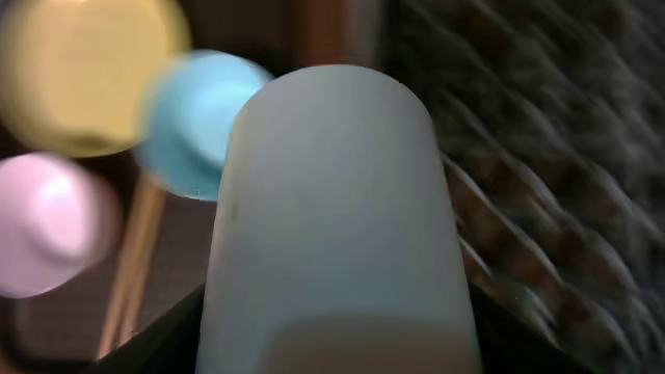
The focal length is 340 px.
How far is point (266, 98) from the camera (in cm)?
9.2
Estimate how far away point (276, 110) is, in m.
0.087
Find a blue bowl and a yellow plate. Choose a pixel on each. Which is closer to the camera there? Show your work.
Blue bowl: pixel (204, 92), depth ≈ 29.2 cm
Yellow plate: pixel (88, 50), depth ≈ 33.3 cm
Depths: 29.2 < 33.3
Closer: blue bowl
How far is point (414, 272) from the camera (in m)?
0.067
